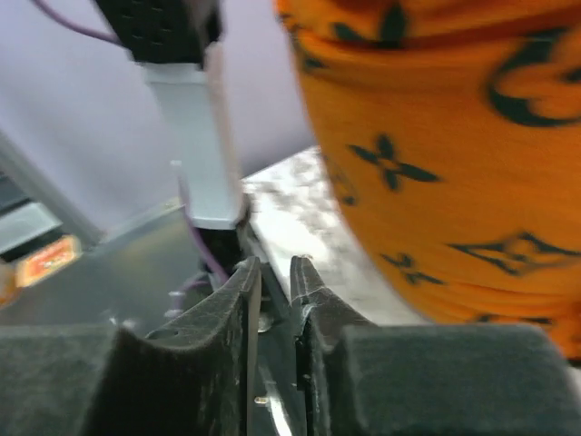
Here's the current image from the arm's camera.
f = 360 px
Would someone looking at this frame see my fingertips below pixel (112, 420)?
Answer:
no
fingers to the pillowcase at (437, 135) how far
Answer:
10.3 centimeters
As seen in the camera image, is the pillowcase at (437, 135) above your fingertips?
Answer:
yes
